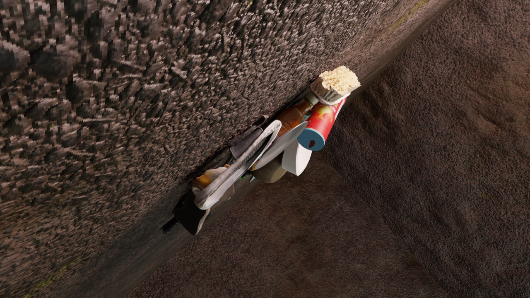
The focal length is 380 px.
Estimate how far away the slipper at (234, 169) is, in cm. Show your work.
Edge pixels: (197, 206), (281, 124)
Physical size across the line of sight: about 26.0 cm
Size in pixels = sqrt((281 - 197)^2 + (206 - 124)^2) = 117 px
Distance from the camera = focal length * physical size / size in pixels = 380 * 26.0 / 117 = 84.4 cm
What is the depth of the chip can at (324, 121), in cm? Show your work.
Edge pixels: (343, 98), (318, 150)
Physical size across the line of sight: about 17.0 cm
Size in pixels = sqrt((343 - 318)^2 + (150 - 98)^2) = 58 px
Distance from the camera = focal length * physical size / size in pixels = 380 * 17.0 / 58 = 111.4 cm
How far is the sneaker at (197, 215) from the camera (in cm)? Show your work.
Edge pixels: (233, 184), (189, 232)
Physical size across the line of sight: about 17.8 cm
Size in pixels = sqrt((233 - 189)^2 + (232 - 184)^2) = 65 px
Distance from the camera = focal length * physical size / size in pixels = 380 * 17.8 / 65 = 104.1 cm
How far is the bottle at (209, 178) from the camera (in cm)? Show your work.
Edge pixels: (194, 194), (228, 164)
Physical size across the line of sight: about 10.9 cm
Size in pixels = sqrt((228 - 194)^2 + (194 - 164)^2) = 45 px
Distance from the camera = focal length * physical size / size in pixels = 380 * 10.9 / 45 = 92.0 cm
